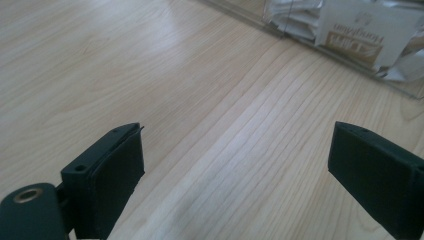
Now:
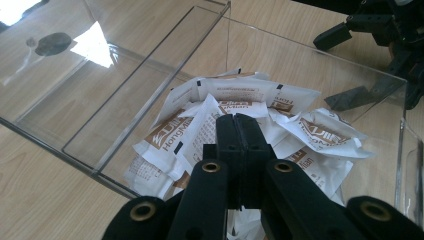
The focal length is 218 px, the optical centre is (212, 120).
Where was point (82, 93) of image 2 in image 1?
out of view
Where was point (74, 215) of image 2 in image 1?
[215, 35]
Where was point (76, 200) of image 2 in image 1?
[216, 27]
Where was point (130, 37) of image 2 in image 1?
out of view
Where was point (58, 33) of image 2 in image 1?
out of view
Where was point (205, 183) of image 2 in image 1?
on the gripper
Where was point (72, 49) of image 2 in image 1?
out of view
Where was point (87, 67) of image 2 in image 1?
out of view
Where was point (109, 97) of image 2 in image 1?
out of view
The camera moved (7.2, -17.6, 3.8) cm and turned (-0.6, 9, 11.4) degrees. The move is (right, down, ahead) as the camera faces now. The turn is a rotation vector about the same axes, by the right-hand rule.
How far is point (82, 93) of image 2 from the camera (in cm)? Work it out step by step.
Match in image 1: out of view, so can't triangulate
Depth ~ 26.1 cm
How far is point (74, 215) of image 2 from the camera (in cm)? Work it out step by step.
Match in image 1: (215, 35)
Lens distortion: small
Without the rotation = (215, 35) rotated by (0.6, -9, -11.4) degrees = (163, 35)
Parallax in y = 35 - 215 = -180 px
Pixels from centre = 35 - 120 = -85 px
Depth = (focal length * move down - pixels from centre * move ahead) / parallax = (218 * (-17.6) - (-85) * 3.8) / (-180) = (-3836.8 - (-323)) / (-180) = -3513.8 / (-180) = 19.5 cm
